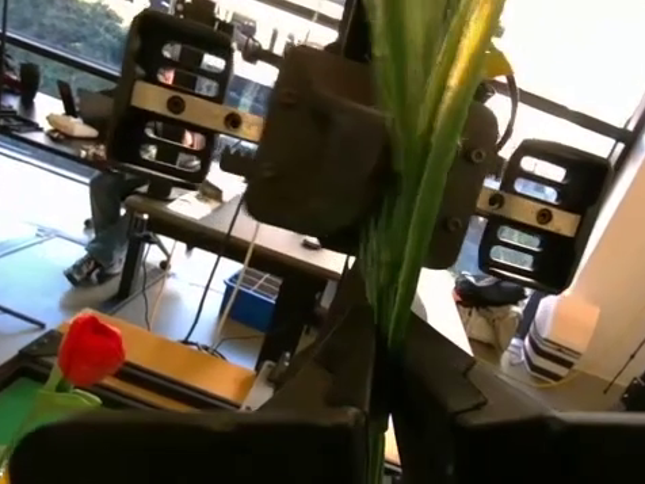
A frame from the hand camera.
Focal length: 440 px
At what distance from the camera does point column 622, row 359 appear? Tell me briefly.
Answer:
About 2976 mm from the camera.
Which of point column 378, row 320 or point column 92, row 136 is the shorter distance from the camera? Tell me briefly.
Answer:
Point column 378, row 320 is nearer.
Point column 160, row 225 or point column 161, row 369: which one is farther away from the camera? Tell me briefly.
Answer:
Point column 160, row 225, I'd say.
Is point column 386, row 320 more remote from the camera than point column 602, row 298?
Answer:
nope
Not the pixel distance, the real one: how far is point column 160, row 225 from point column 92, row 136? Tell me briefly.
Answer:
Straight line: 1350 mm.
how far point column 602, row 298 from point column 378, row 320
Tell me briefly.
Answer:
It's about 3389 mm.
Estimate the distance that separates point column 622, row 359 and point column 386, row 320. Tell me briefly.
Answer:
Somewhere around 3669 mm.
